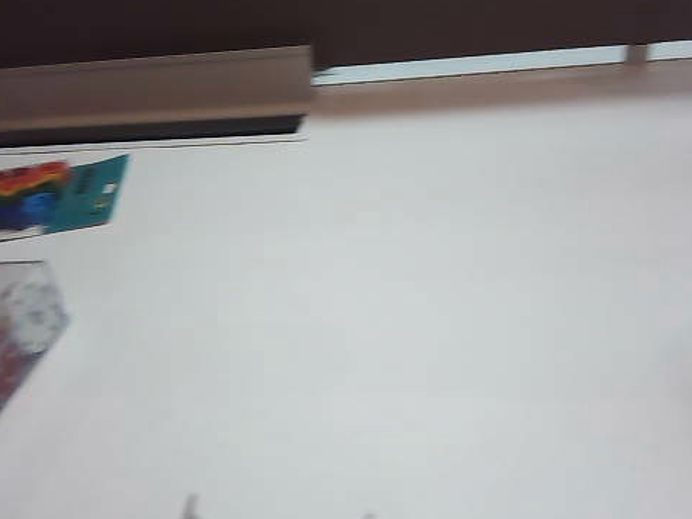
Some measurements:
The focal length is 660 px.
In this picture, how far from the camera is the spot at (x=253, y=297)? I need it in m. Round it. 0.39 m or so.
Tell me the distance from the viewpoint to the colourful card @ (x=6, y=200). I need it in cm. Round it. Somewhere near 52 cm.
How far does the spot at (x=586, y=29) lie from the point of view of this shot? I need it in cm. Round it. I'd say 64 cm.
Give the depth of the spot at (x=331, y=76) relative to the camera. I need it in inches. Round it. Its depth is about 28 in.
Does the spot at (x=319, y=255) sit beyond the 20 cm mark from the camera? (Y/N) Y
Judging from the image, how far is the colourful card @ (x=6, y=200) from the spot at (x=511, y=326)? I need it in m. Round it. approx 0.40 m
